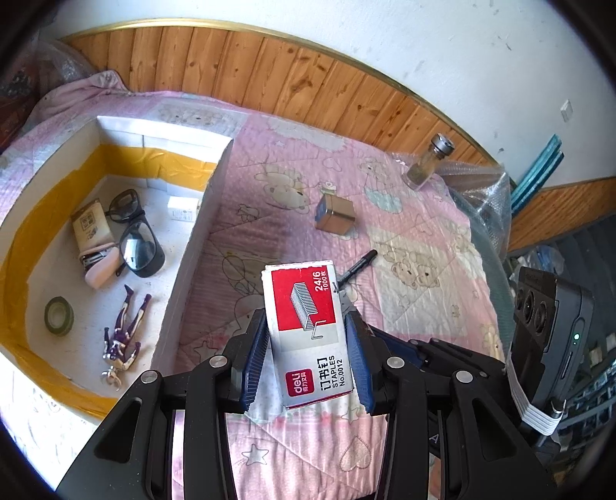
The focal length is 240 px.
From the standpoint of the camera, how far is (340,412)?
246 millimetres

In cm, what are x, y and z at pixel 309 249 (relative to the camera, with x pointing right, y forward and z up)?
(0.7, 36.5, 0.9)

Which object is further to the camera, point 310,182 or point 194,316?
point 310,182

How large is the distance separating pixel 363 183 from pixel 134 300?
51.2 centimetres

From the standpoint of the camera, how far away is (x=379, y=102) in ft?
1.79

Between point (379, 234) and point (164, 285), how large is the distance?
0.38 meters

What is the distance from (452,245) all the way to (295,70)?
622 millimetres

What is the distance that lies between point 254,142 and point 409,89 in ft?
1.52

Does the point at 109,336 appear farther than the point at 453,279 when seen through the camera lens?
No

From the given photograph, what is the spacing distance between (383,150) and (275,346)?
747 mm

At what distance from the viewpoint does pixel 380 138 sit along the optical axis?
65.0 cm

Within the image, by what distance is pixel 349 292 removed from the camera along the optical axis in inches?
13.81

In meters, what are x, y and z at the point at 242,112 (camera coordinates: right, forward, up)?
(-0.161, 0.521, 0.368)

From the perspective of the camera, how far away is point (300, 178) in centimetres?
45.2

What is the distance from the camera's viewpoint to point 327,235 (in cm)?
39.6

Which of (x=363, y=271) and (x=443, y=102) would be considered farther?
(x=443, y=102)

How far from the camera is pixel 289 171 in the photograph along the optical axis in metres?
0.45

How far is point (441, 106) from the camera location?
0.53m

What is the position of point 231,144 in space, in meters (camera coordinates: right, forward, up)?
(-0.089, 0.258, 0.135)

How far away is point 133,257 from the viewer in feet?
0.77

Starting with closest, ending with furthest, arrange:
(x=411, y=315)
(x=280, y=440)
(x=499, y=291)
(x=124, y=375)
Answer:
(x=124, y=375), (x=280, y=440), (x=411, y=315), (x=499, y=291)

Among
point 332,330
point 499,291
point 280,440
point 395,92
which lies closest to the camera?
point 332,330

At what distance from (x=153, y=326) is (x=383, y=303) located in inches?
12.98
